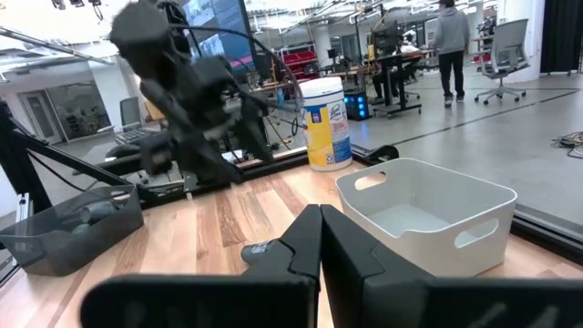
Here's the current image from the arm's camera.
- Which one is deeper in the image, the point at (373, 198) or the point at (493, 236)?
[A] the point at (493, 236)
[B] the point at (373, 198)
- B
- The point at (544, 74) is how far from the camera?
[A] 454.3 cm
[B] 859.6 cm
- A
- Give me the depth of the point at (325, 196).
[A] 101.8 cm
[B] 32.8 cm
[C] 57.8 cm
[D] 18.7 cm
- C
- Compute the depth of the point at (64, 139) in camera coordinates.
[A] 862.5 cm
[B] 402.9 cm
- B
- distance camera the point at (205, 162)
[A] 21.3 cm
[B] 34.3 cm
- B
